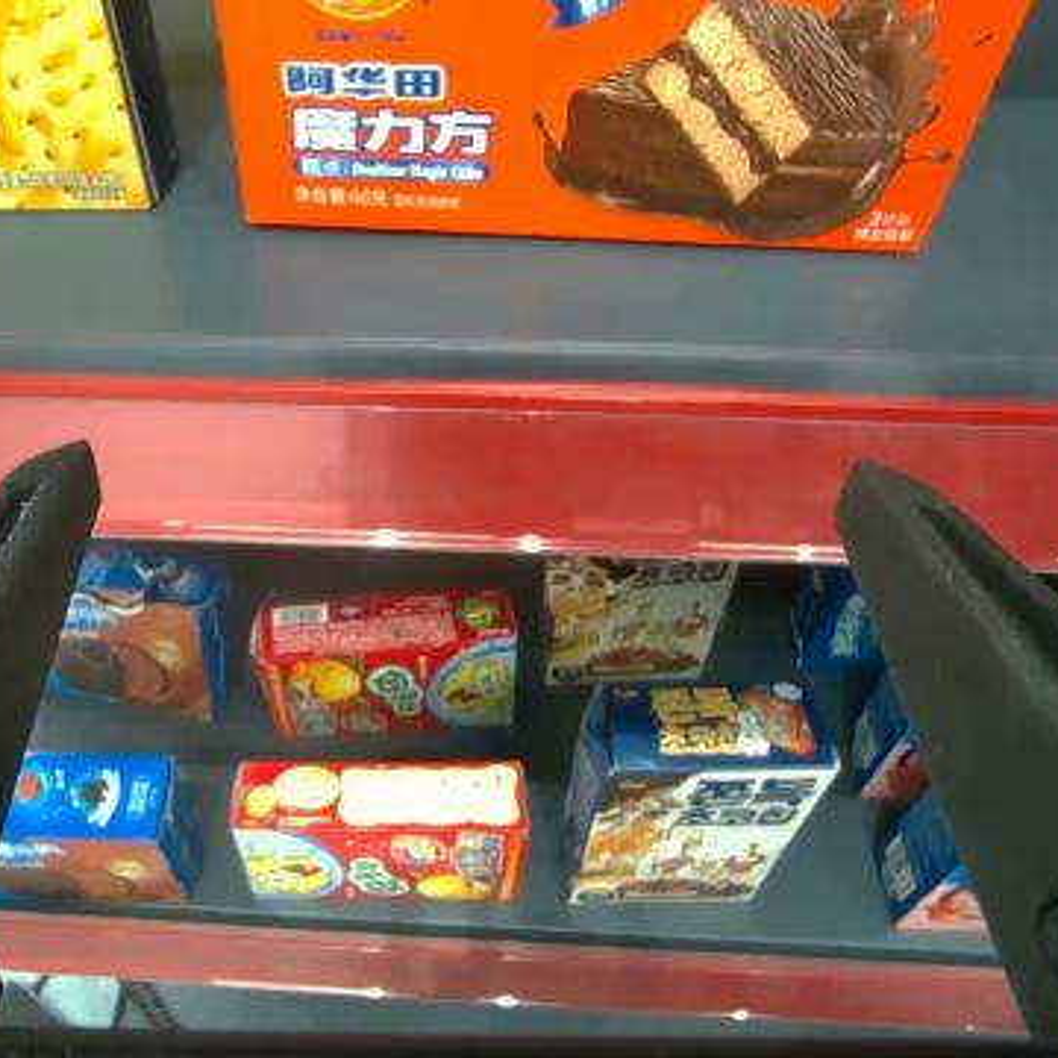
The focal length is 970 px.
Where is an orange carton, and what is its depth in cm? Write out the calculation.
Pixel: (727, 121)
Edge pixels: (236, 126), (974, 126)
Size in the image = 974 - 236 = 738 px
Physical size ≈ 16.9 cm
Depth = focal length * physical size / size in the image = 970 * 16.9 / 738 = 22.2 cm
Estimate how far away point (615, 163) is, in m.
0.230
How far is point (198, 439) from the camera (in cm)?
22.2
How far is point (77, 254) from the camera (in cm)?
24.9
